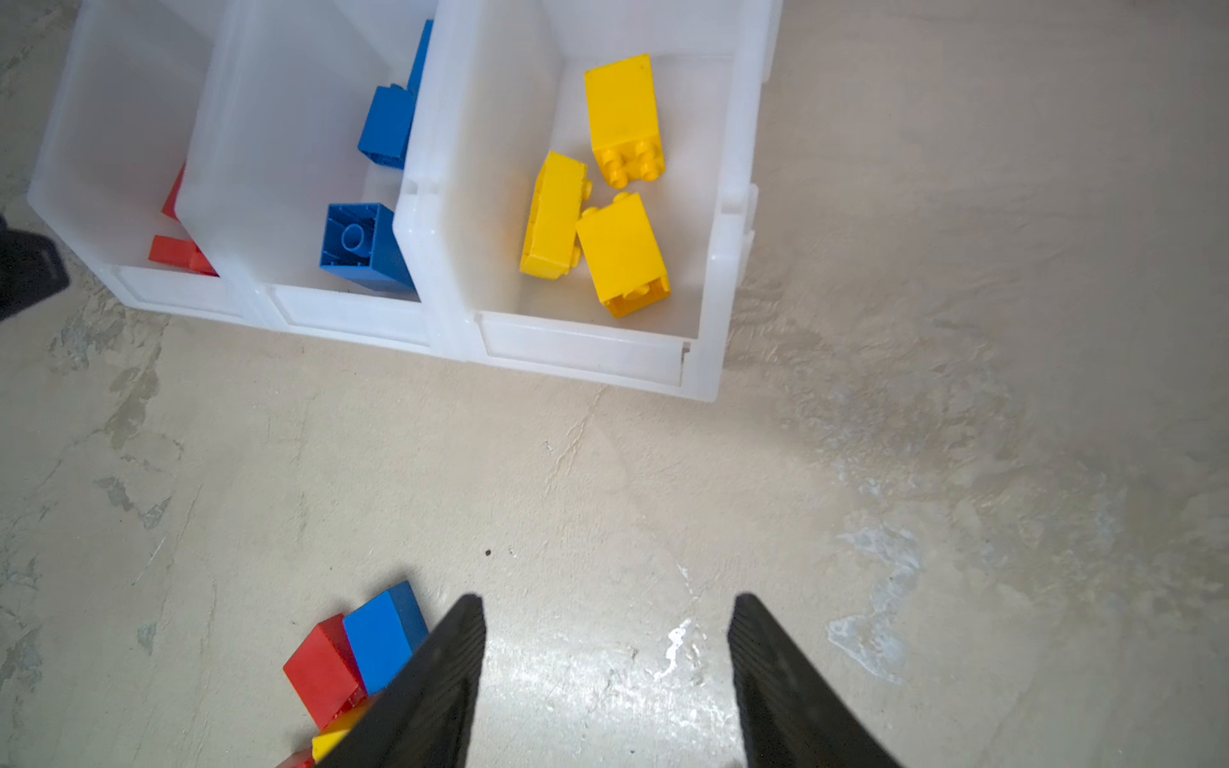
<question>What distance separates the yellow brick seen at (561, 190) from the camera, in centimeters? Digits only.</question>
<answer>20.4</answer>
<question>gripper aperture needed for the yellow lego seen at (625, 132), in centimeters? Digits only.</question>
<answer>3.1</answer>
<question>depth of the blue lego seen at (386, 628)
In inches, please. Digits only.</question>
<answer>8.8</answer>
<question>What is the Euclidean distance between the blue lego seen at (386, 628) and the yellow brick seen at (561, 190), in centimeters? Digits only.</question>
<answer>22.5</answer>
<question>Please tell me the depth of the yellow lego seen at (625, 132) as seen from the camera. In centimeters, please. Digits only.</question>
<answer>20.0</answer>
